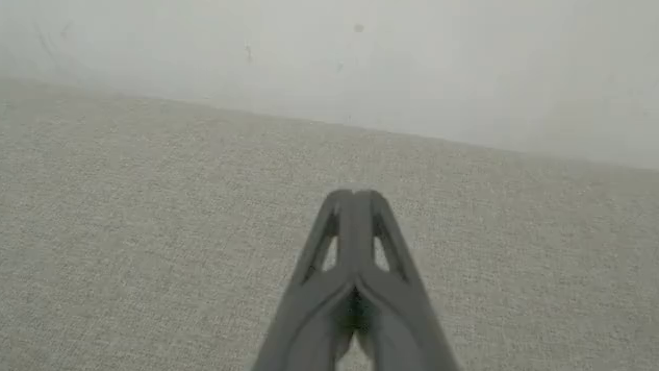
depth of the surface at (98, 158):
38.1 cm
depth of the surface at (554, 145):
57.8 cm
depth of the surface at (81, 35):
62.0 cm
depth of the surface at (412, 82):
56.8 cm
